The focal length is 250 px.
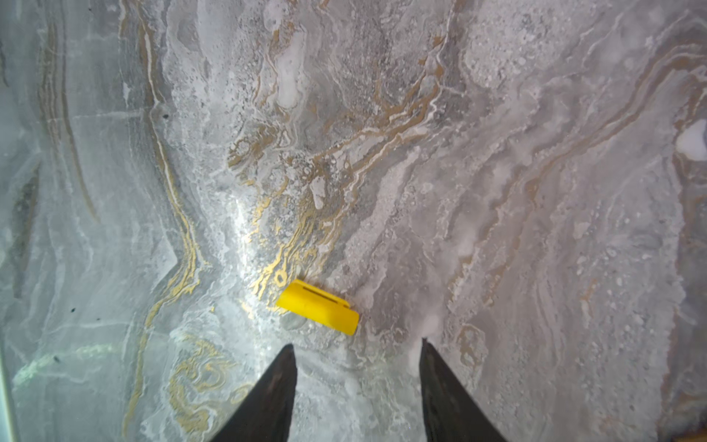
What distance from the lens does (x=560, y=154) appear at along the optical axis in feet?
0.44

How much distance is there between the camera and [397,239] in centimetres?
13.4

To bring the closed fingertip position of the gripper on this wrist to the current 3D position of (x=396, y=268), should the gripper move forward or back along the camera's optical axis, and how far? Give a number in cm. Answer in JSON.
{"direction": "forward", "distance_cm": 4.0}

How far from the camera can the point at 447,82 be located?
0.13m

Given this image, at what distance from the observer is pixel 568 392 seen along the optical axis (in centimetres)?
13.6

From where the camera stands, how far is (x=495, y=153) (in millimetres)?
134

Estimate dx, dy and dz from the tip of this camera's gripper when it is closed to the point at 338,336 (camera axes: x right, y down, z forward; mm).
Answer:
(-9, 11, 41)

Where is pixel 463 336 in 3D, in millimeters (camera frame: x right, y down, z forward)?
(59, 62, 135)

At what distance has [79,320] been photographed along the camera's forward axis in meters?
0.13

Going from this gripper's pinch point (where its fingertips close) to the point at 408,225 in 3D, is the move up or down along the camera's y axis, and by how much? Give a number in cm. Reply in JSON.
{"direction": "up", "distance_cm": 4.6}

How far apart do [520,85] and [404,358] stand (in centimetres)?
15.2

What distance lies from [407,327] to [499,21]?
0.16 metres

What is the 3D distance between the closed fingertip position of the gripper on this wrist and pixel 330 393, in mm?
59

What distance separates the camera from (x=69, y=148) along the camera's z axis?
0.13m

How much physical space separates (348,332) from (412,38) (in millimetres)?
149

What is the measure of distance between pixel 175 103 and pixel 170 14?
0.144 feet

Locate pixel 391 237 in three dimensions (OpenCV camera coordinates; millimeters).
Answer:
(19, 11, 134)

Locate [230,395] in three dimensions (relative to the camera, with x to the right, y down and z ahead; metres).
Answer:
(-0.069, 0.092, 0.135)

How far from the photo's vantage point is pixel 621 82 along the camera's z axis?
0.13m

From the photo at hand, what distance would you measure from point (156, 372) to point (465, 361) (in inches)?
6.64

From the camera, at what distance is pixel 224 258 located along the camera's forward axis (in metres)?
0.13

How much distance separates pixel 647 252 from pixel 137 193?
0.916 ft
